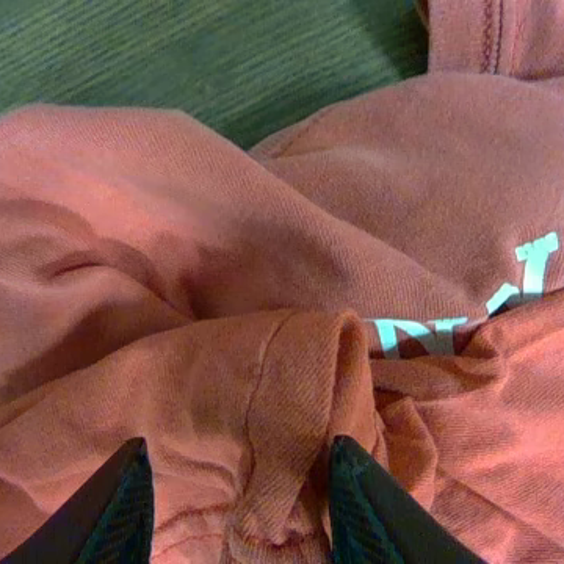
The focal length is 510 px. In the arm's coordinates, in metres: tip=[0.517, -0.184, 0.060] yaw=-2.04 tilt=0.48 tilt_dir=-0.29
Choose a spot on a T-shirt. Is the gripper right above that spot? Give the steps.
T-shirt: pixel (433, 281)
Spot straight below the gripper: (241, 458)
Error right in the image ≈ 0.040 m
Error up in the image ≈ 0.035 m
Image right, in the arm's axes = (cos(yaw), sin(yaw)) = (cos(-2.04), sin(-2.04)) = (-0.452, -0.892)
Image up, in the arm's axes = (-sin(yaw), cos(yaw)) = (0.892, -0.452)
Move = error right * image right + error up * image up = 0.040 * (-0.452, -0.892) + 0.035 * (0.892, -0.452) = (0.013, -0.052) m
New position = tip + move = (0.517, -0.184) + (0.013, -0.052) = (0.530, -0.236) m
Length of the move = sqrt(0.013^2 + (-0.052)^2) = 0.054 m
Lined up (within 0.02 m)? 0.054 >= 0.02, so no
